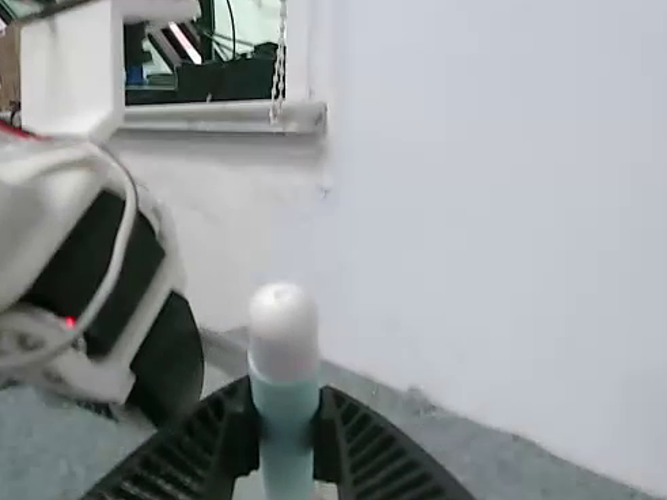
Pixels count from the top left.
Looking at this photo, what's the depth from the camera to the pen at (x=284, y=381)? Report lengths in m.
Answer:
Seen from the camera, the pen at (x=284, y=381) lies at a depth of 0.109 m.
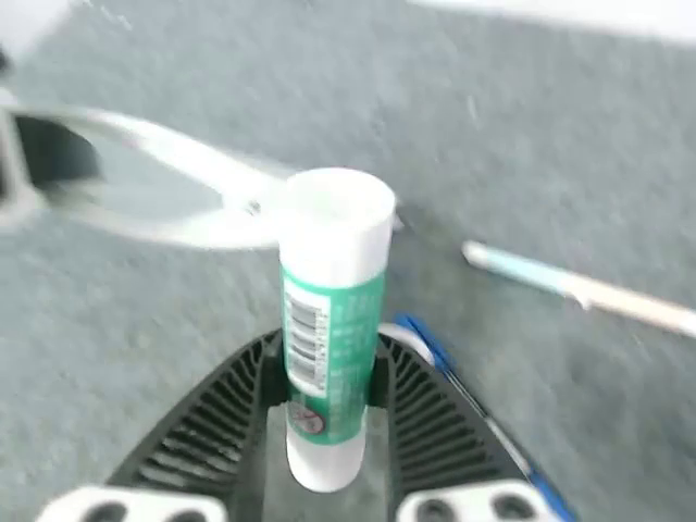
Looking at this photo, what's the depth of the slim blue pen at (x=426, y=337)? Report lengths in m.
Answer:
Seen from the camera, the slim blue pen at (x=426, y=337) lies at a depth of 0.300 m.
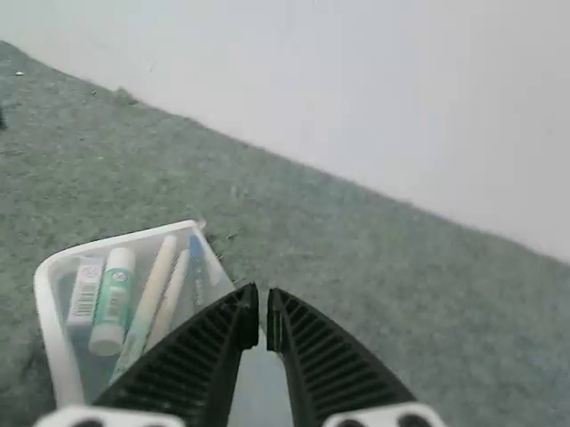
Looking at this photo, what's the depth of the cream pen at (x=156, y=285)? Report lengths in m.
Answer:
Seen from the camera, the cream pen at (x=156, y=285) lies at a depth of 0.298 m.
